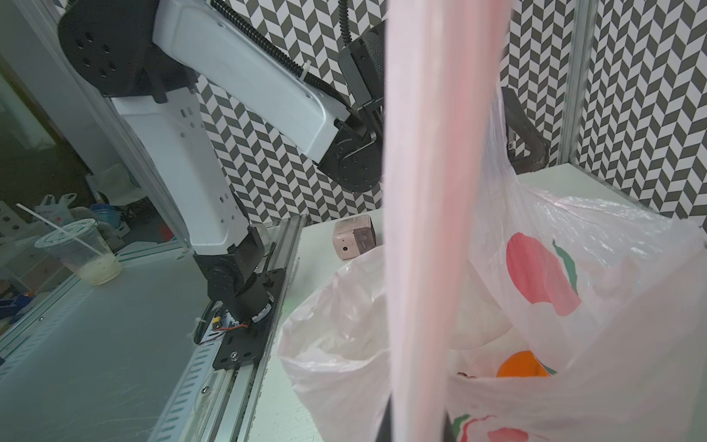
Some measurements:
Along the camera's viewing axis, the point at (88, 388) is 20.4 inches out.
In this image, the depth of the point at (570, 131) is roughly 25.7 inches.
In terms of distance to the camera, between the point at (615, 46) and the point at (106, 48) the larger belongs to the point at (615, 46).
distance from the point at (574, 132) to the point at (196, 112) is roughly 30.8 inches
